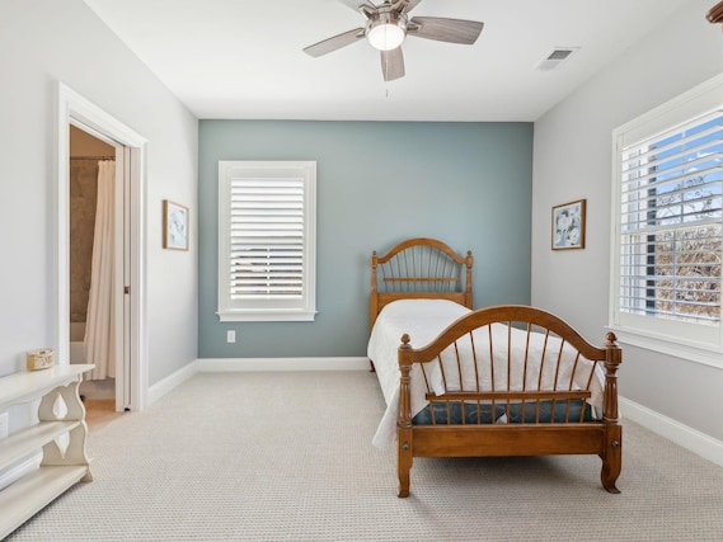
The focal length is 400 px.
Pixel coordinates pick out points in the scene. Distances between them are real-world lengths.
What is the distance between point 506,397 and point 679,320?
143 centimetres

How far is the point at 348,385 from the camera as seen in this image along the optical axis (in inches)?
149

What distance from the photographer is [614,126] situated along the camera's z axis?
3.13m

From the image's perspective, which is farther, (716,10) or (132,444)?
(132,444)

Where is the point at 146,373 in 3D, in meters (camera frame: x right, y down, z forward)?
(-1.74, 0.83, 3.18)

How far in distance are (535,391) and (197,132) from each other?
13.3ft

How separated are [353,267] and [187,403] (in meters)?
2.08

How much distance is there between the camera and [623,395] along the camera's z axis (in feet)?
10.1

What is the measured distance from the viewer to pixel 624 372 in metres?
3.05

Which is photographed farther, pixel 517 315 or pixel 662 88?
pixel 662 88

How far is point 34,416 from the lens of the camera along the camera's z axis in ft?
6.63

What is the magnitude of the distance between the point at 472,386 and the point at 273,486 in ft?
3.77

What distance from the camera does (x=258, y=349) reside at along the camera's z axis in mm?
4308

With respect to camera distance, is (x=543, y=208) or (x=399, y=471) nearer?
(x=399, y=471)

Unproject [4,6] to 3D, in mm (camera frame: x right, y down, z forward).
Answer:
(-1676, -1241, 1830)

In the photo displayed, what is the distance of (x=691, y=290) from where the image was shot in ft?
7.91

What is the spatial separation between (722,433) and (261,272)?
383cm

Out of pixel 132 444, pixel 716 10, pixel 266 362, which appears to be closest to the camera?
pixel 716 10

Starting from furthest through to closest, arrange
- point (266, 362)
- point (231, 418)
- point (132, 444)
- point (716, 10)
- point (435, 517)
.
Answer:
1. point (266, 362)
2. point (231, 418)
3. point (132, 444)
4. point (435, 517)
5. point (716, 10)

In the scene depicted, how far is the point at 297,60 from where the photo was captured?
10.00 feet

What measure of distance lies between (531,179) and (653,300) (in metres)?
2.11

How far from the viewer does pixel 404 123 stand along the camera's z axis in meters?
4.36

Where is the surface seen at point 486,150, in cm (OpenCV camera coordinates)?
(138, -134, 442)
